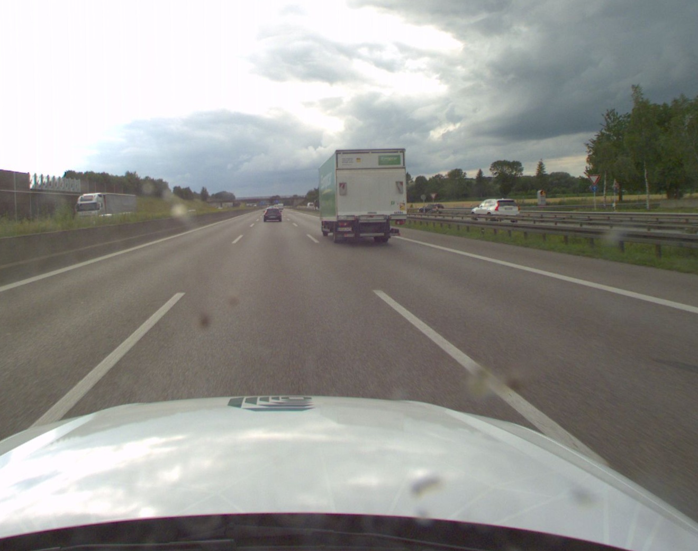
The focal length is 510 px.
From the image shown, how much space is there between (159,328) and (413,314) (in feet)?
11.1

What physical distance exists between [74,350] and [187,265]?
7.92 m

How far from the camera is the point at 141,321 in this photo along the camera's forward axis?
675 cm

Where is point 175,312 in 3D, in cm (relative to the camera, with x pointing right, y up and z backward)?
(-256, -54, -735)

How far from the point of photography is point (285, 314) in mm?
7218

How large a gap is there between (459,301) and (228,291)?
3.83 m

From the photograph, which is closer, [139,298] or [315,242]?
[139,298]

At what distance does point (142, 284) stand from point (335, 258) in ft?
19.7

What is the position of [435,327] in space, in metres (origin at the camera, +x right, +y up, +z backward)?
(0.97, -0.59, -6.64)

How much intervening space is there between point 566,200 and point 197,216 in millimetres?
51384

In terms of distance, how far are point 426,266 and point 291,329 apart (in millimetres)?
6906

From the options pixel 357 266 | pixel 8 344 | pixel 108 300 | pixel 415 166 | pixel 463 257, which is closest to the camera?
pixel 8 344

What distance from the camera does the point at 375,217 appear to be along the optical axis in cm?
1763

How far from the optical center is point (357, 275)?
37.1ft

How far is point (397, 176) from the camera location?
57.7ft

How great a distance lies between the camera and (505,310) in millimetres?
7730

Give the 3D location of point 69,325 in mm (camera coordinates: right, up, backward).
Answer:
(-3693, -669, -6392)

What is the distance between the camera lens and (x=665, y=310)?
7855 mm

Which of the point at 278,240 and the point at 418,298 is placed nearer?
the point at 418,298

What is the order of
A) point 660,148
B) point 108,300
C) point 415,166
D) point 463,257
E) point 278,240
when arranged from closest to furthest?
point 108,300 < point 463,257 < point 415,166 < point 278,240 < point 660,148

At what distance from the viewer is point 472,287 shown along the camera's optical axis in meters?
9.73

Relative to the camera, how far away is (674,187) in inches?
2700
